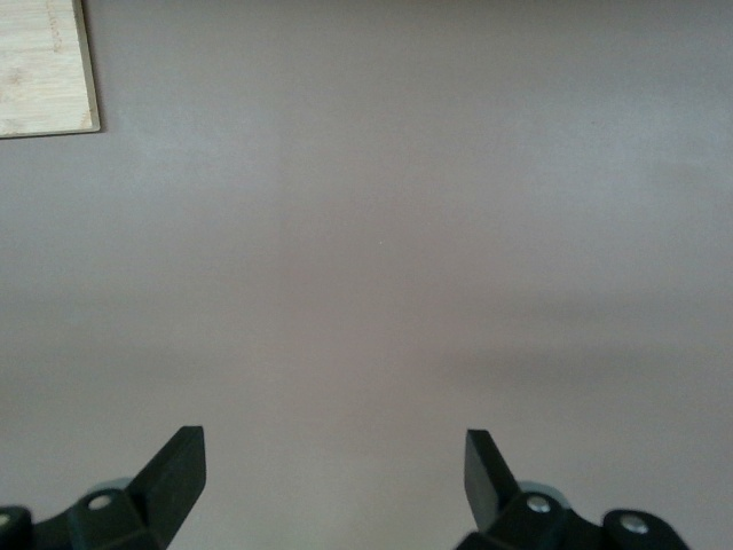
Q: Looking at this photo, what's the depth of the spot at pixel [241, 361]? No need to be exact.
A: 59 cm.
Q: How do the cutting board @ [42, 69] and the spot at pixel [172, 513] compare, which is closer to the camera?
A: The spot at pixel [172, 513].
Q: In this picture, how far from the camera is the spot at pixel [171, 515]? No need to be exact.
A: 13 cm.
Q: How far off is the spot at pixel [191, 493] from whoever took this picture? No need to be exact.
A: 14 cm.
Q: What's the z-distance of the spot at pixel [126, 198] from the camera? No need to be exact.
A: 56 cm.
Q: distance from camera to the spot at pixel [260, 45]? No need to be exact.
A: 53 cm.
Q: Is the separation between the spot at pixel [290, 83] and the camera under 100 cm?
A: Yes.
